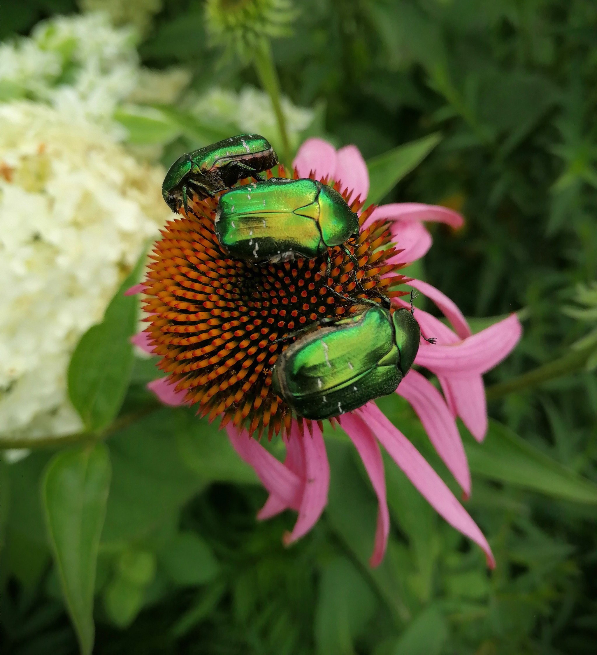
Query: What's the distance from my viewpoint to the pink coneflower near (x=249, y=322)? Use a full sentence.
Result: The picture puts the pink coneflower near (x=249, y=322) at a depth of 8.9 cm.
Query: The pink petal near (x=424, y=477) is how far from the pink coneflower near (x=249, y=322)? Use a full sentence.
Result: The 3D distance between the pink coneflower near (x=249, y=322) and the pink petal near (x=424, y=477) comes to 3.0 cm.
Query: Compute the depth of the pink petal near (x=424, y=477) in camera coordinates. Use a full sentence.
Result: From the look of it, the pink petal near (x=424, y=477) is 9.0 cm from the camera.
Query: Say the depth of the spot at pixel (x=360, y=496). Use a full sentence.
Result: In this image, the depth of the spot at pixel (x=360, y=496) is roughly 11.7 cm.
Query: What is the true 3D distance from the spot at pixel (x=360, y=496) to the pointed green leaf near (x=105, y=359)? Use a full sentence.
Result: The distance of the spot at pixel (x=360, y=496) from the pointed green leaf near (x=105, y=359) is about 4.7 cm.
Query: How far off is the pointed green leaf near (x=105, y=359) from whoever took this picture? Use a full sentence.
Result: The pointed green leaf near (x=105, y=359) appears at a camera distance of 10.0 cm.
